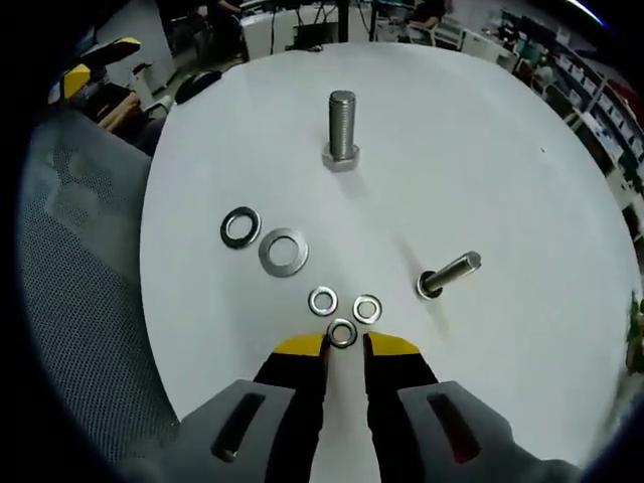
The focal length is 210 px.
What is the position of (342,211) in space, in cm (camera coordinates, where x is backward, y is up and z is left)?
(-16.0, 2.1, -0.5)

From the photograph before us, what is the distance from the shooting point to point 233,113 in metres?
0.227

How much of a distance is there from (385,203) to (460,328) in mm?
111

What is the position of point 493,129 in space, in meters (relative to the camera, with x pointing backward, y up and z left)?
(-0.221, 0.165, -0.233)

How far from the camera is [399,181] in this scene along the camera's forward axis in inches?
6.77

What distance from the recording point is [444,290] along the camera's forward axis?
0.135 m

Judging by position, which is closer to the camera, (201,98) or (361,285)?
(361,285)

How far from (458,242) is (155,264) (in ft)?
0.867

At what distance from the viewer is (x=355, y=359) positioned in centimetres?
11.9

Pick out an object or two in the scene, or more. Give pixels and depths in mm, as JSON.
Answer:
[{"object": "large pale washer", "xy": [284, 251], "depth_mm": 148}, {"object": "big bolt", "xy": [342, 129], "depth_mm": 142}, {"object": "small threaded stud", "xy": [449, 276], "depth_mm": 101}, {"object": "bench", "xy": [503, 151], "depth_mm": 201}, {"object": "darker large washer", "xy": [240, 226], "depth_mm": 156}]

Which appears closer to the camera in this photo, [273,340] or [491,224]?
[273,340]

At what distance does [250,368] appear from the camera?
0.378ft

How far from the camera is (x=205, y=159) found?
0.191 metres

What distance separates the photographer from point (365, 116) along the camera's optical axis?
212 millimetres

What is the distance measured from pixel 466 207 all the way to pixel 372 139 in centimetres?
11.1

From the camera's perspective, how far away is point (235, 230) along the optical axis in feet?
0.508

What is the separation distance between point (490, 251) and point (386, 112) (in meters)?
0.189

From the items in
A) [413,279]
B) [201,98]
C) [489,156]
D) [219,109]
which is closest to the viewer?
[413,279]
